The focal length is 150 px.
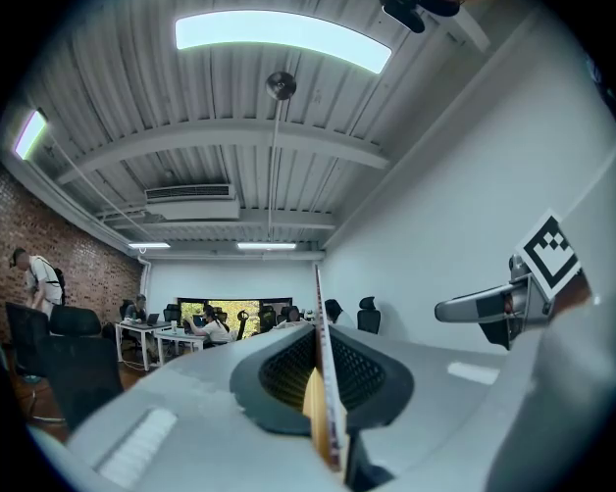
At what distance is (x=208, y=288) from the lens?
3.55 meters

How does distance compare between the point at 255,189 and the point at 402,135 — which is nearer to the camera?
the point at 402,135

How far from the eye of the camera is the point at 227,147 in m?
1.45

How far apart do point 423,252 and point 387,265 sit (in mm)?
535

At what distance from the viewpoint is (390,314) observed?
161.3 centimetres

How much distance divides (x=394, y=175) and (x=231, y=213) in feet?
7.76

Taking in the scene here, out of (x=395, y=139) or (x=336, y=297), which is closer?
(x=395, y=139)

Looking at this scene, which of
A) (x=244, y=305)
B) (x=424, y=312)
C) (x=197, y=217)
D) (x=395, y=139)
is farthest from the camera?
(x=244, y=305)

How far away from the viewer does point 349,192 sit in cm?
237.4

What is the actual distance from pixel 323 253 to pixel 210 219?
8.917 ft

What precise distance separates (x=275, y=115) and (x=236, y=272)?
3737mm

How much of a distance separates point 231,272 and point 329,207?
10.145 ft

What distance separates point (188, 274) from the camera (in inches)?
136.49

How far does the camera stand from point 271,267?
13.572 ft

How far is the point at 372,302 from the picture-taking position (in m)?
1.75

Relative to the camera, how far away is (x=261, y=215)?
265.6 cm

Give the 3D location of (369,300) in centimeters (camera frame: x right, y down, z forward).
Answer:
(80.6, 71.8, 179.6)

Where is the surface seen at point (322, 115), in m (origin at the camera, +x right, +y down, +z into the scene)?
(0.136, -1.347, 1.239)

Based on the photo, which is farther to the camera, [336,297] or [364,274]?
[336,297]

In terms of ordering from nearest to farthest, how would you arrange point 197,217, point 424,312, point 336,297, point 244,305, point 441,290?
point 441,290
point 424,312
point 197,217
point 336,297
point 244,305

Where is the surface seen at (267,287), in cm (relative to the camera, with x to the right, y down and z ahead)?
(-113.6, 115.8, 396.8)

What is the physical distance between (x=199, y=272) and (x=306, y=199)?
350.7 centimetres

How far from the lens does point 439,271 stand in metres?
1.06
